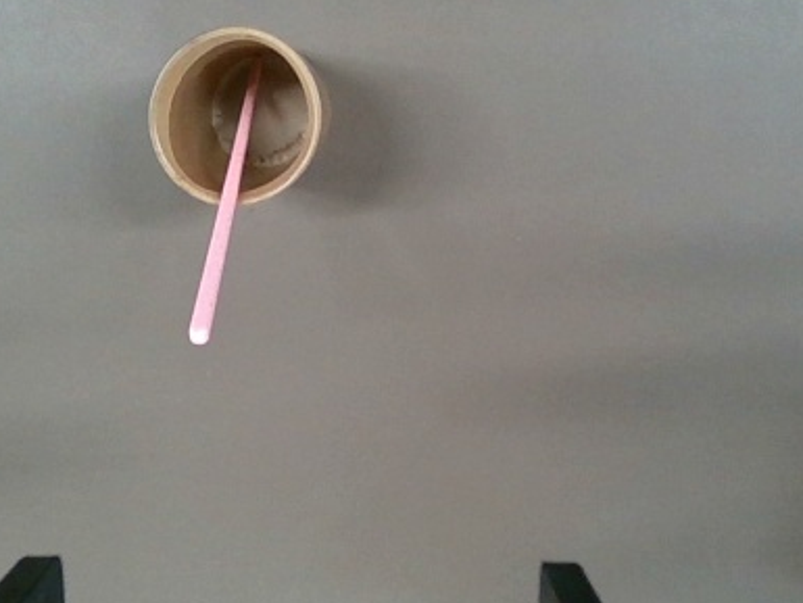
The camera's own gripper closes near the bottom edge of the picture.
Is the gripper more to the left than the chopstick at pixel (222, 230) is? Reply YES or NO.
=> NO
I need the approach-axis distance from the fingertips to the chopstick at pixel (222, 230).
=> 7.9 inches
gripper cam: up or down to line up with the chopstick at pixel (222, 230)?
=> up
